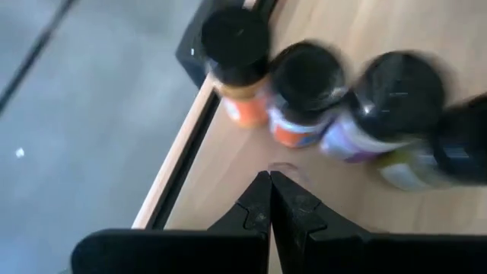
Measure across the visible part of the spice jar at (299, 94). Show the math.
Actual size ≈ 3.7 cm
Opposite edges: (271, 93), (342, 96)
Size in the image = sqrt((342 - 271)^2 + (96 - 93)^2) = 71 px
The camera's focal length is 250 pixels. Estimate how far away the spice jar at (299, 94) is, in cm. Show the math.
Distance = focal length * actual size / size in the image = 250 * 3.7 / 71 = 13.0 cm
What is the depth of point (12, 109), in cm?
132.1
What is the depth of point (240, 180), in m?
0.226
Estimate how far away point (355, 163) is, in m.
0.198
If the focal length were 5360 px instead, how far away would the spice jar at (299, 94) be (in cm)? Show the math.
Distance = focal length * actual size / size in the image = 5360 * 3.7 / 71 = 279.3 cm
